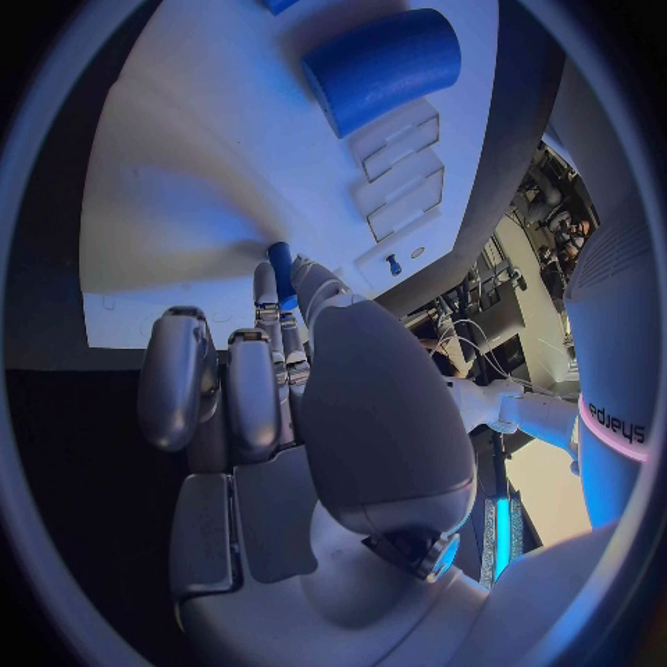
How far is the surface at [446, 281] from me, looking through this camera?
approximately 0.507 m
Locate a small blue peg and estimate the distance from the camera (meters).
[281, 271], 0.126 m
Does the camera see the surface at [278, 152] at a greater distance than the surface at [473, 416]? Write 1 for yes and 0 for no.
0
